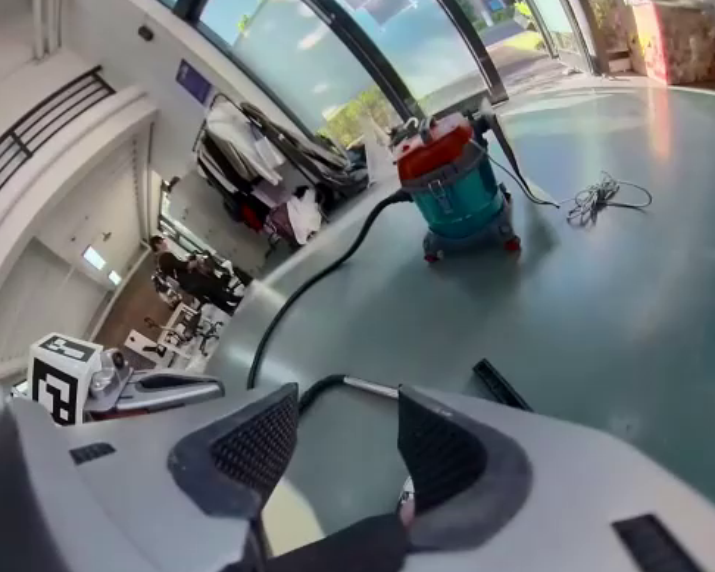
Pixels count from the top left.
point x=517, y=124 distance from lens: 1037 mm
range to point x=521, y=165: 854 mm
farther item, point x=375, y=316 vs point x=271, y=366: point x=271, y=366
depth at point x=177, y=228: 4609 mm
